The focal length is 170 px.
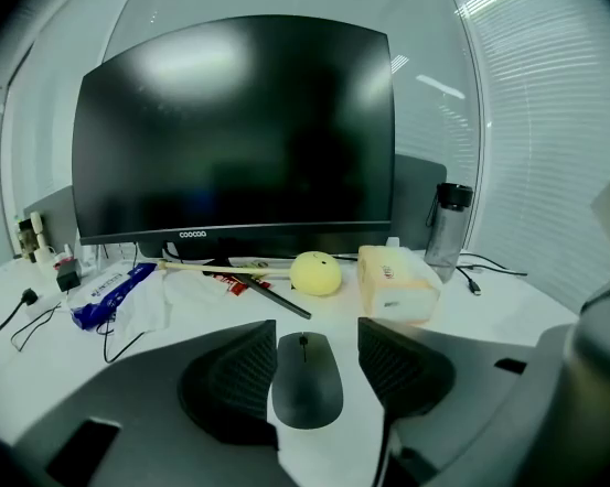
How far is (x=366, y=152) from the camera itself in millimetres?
212

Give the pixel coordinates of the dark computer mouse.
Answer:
(307,378)

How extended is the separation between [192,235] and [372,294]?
26.2 cm

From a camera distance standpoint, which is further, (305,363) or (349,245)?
(349,245)

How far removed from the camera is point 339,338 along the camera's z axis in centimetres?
18.8

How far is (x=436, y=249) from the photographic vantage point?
0.879 feet

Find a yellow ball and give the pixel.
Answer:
(316, 272)

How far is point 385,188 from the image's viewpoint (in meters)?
0.232

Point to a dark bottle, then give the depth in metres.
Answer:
(447, 226), 0.247 metres

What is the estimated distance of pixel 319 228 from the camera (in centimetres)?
24.0

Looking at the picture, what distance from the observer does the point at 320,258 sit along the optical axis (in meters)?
0.259

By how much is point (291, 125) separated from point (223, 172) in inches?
4.28

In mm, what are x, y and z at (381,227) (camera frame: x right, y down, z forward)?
(121, -26, 249)

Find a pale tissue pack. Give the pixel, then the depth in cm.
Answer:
(396, 283), 18.3 cm

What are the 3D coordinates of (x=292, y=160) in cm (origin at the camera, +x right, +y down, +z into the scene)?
(-1.7, -11.0, 20.6)

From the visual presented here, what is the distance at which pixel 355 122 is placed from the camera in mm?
196

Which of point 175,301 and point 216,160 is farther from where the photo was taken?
point 175,301

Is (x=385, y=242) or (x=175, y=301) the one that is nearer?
(x=175, y=301)

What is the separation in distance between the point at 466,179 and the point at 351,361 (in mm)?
639

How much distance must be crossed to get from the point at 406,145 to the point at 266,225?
406 millimetres

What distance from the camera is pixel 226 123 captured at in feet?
0.589
